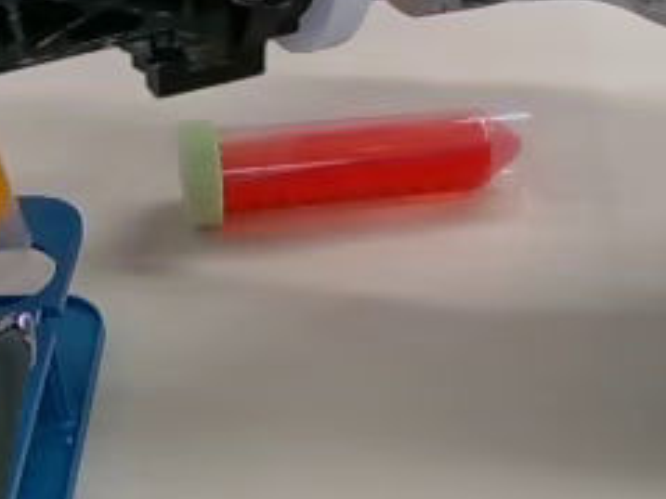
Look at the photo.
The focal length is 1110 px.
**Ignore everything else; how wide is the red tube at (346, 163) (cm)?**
2.6 centimetres.

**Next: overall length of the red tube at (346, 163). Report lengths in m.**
0.096 metres.

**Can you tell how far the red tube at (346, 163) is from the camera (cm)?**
34.6 centimetres.

